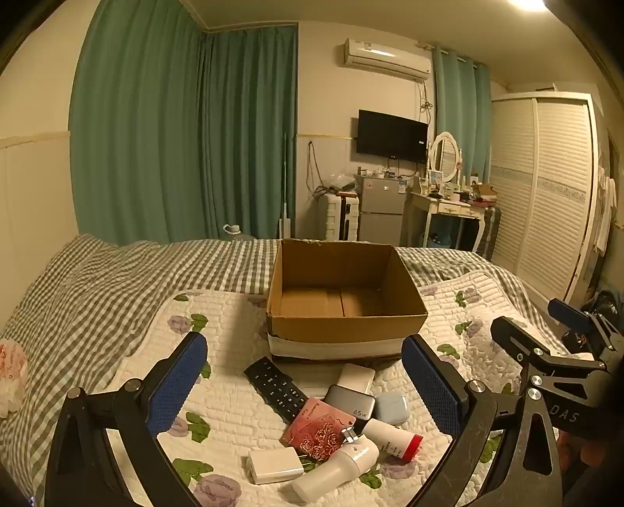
- Estimate the distance between the camera and the surface at (321, 188). (in centimetres) Leave out the unit.
= 216.3
- which one closer to camera, the surface at (293, 141) or the surface at (325, 300)?
= surface at (325, 300)
- Compare the depth of the surface at (159, 262) and the surface at (447, 227); which is closer to the camera?
= surface at (159, 262)
- whats closer to the camera the surface at (496, 284) or the surface at (105, 334)
= surface at (105, 334)
